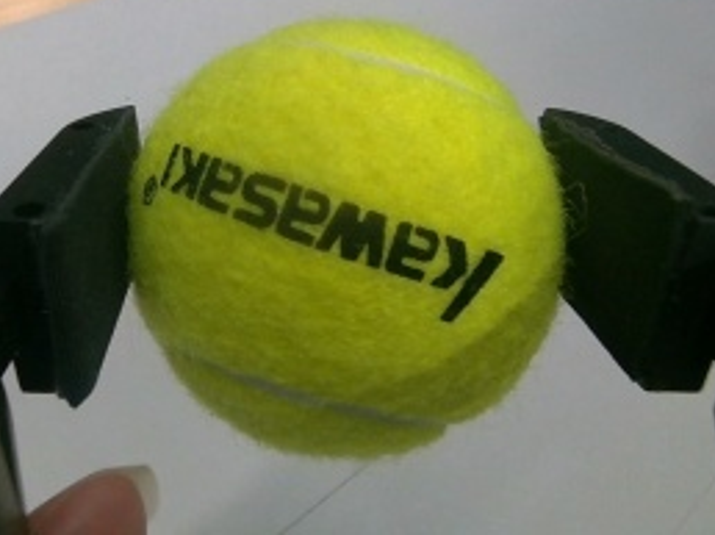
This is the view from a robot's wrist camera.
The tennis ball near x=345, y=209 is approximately 66 mm in width.
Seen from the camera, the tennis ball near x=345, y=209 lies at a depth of 80 mm.
